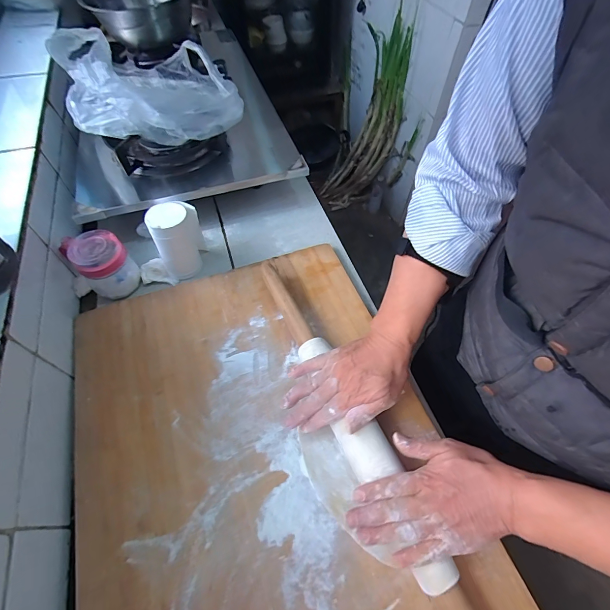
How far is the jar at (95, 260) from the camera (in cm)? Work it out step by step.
Edge pixels: (82, 233), (125, 297)
Actual span ≈ 13.4 cm
Apparent span = √((125 - 82)² + (297 - 233)²) = 77 px
Focal length ≈ 330 px
Depth = focal length × actual span / apparent span = 330 × 13.4 / 77 = 57.4 cm
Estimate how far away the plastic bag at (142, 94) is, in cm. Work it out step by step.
Edge pixels: (57, 64), (237, 87)
Actual span ≈ 33.9 cm
Apparent span = √((237 - 57)² + (87 - 64)²) = 181 px
Depth = focal length × actual span / apparent span = 330 × 33.9 / 181 = 61.8 cm
